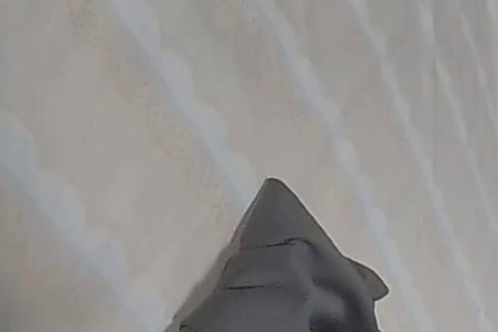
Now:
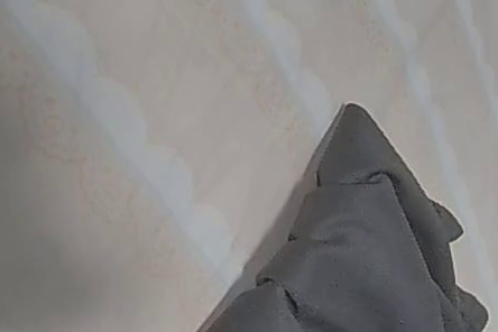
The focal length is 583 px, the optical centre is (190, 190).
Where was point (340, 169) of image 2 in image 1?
[261, 237]
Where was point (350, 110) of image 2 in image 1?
[270, 184]
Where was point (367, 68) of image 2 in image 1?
[292, 145]
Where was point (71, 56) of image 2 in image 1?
[15, 154]
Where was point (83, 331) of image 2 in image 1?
out of view
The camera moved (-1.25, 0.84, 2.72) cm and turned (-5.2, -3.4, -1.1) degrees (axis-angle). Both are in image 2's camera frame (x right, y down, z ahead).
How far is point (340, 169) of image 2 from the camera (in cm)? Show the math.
In image 1: (261, 237)
Lens distortion: small
Corrected for the turn = (261, 237) rotated by (5.2, 3.4, 1.1) degrees = (296, 186)
Shift in x = 296 − 340 = -44 px
Pixels from centre = 296 − 190 = 106 px
Depth = (focal length × move right − pixels from centre × move ahead) ÷ shift = (583 × (-1.25) − 106 × 2.72) ÷ (-44) = (-728.75 − 288.32) ÷ (-44) = -1017.07 ÷ (-44) = 23.1 cm
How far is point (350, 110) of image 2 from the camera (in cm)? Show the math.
In image 1: (270, 184)
Lens distortion: small
Corrected for the turn = (270, 184) rotated by (5.2, 3.4, 1.1) degrees = (307, 132)
Shift in x = 307 − 350 = -43 px
Pixels from centre = 307 − 190 = 117 px
Depth = (focal length × move right − pixels from centre × move ahead) ÷ shift = (583 × (-1.25) − 117 × 2.72) ÷ (-43) = (-728.75 − 318.24) ÷ (-43) = -1046.99 ÷ (-43) = 24.3 cm
